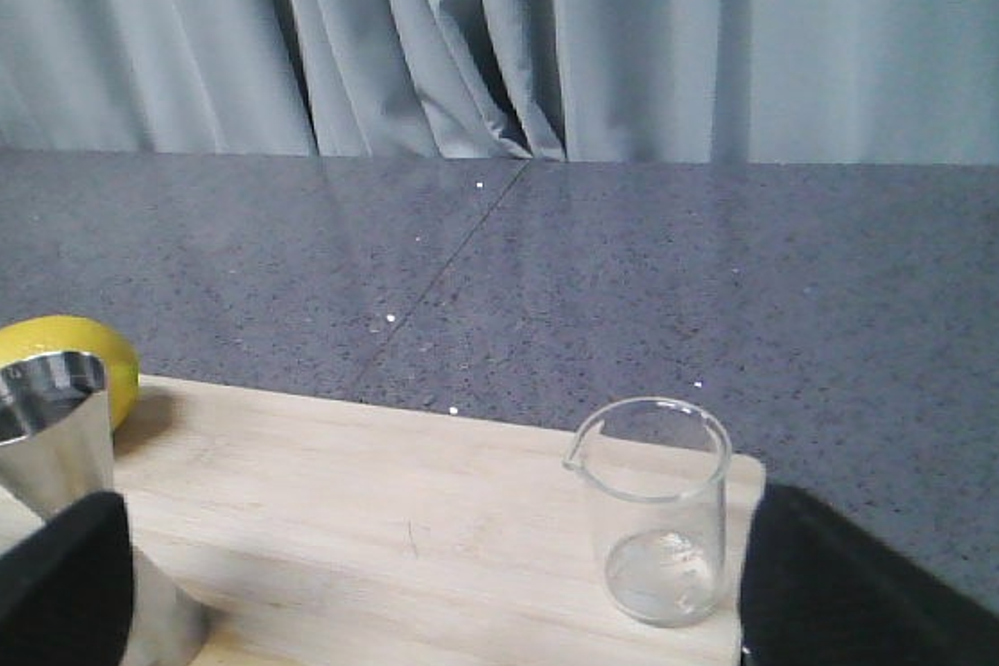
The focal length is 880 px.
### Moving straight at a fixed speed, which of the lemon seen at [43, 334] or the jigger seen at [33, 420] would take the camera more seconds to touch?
the lemon

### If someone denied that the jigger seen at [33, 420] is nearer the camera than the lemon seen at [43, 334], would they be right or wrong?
wrong

